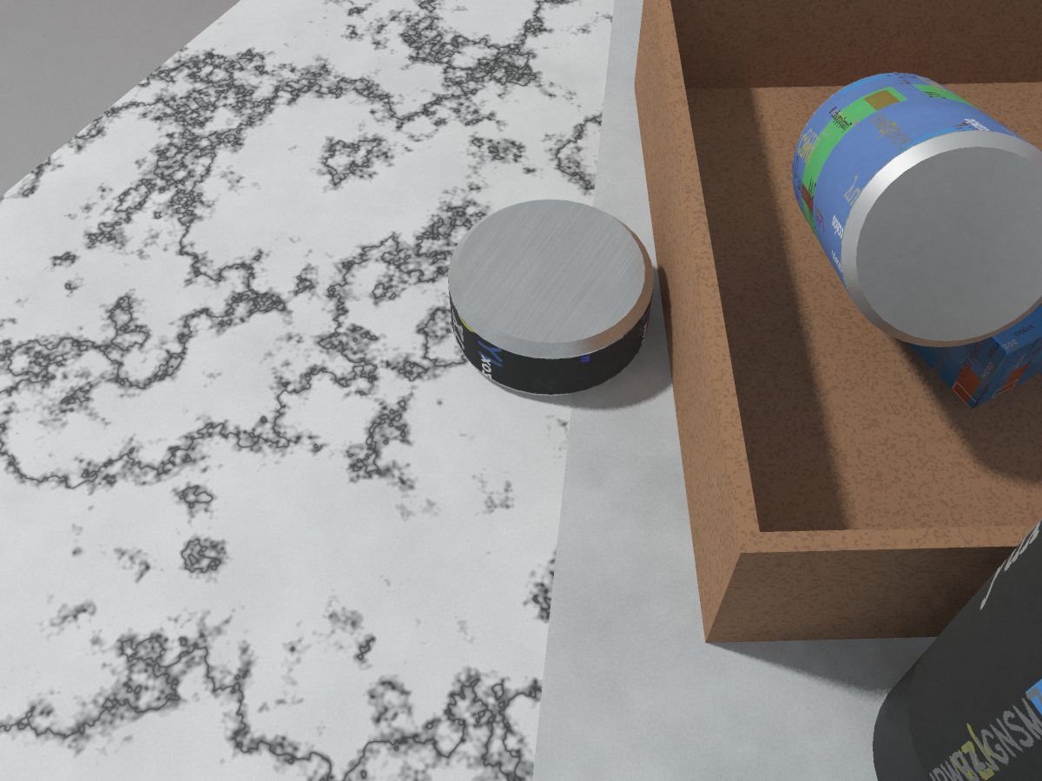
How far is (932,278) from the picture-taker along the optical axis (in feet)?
1.142

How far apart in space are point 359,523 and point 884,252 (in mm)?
214

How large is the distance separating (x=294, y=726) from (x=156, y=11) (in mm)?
1902

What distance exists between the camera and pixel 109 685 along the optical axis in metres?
0.373

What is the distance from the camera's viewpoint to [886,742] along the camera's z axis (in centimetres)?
34.6

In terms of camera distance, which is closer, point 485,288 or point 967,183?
point 967,183

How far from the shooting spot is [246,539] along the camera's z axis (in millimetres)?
405

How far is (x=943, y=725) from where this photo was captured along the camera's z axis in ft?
0.979

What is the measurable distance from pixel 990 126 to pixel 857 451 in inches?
5.44

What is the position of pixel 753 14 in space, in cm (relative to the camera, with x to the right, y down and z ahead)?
(11.1, -18.0, 50.6)

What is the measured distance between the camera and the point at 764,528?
0.403 meters

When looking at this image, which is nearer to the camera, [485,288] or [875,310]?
[875,310]

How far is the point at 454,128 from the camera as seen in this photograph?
53.1 centimetres

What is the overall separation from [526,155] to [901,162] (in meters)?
0.224

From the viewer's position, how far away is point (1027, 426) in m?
0.428

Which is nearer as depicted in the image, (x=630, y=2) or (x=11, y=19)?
(x=630, y=2)

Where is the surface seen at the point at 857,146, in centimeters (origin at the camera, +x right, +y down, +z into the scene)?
(11.7, -8.5, 36.7)
